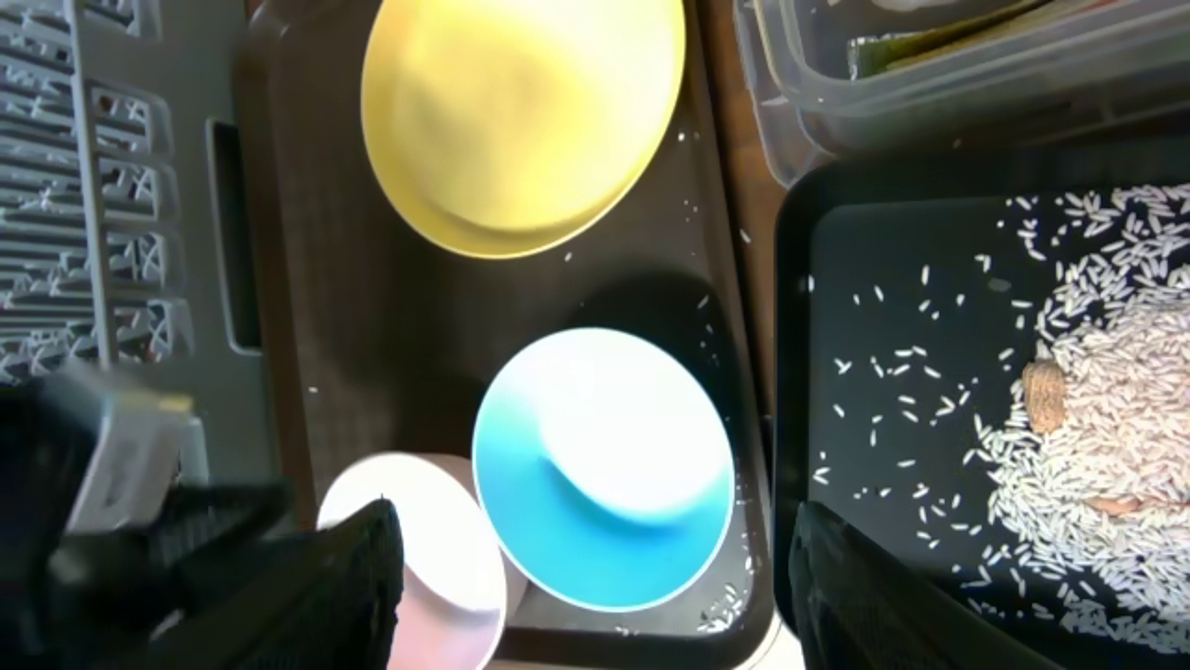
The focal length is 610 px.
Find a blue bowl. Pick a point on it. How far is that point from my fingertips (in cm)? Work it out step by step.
Where the fingertips would meet: at (588, 554), depth: about 9.5 cm
Blue bowl: at (608, 549), depth: about 28.6 cm
Ahead = object depth - fingertip depth = 28.6 - 9.5 = 19.1 cm
Right of the fingertips: about 0.9 cm
Down from the fingertips: about 6.8 cm
Distance = sqrt(ahead^2 + right^2 + down^2) = sqrt(19.1^2 + 0.9^2 + 6.8^2) = 20.3 cm
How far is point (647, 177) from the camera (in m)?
0.290
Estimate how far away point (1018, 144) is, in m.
0.225
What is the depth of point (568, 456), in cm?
30.5
